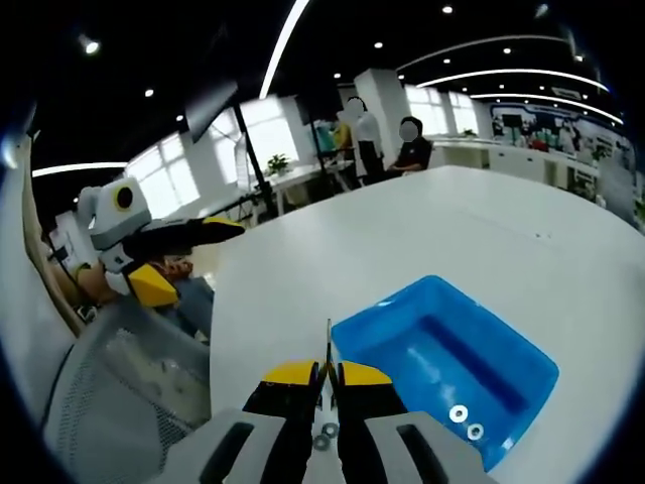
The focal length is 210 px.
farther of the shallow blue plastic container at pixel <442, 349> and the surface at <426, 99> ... the surface at <426, 99>
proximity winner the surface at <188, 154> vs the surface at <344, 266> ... the surface at <344, 266>
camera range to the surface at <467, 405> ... 0.11 metres
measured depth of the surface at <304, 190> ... 2.75 metres
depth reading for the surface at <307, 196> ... 2.78 metres
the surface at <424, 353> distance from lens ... 0.18 metres
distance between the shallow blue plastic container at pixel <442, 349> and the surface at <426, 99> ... 6.05 metres
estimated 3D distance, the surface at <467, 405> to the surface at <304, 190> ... 2.86 metres
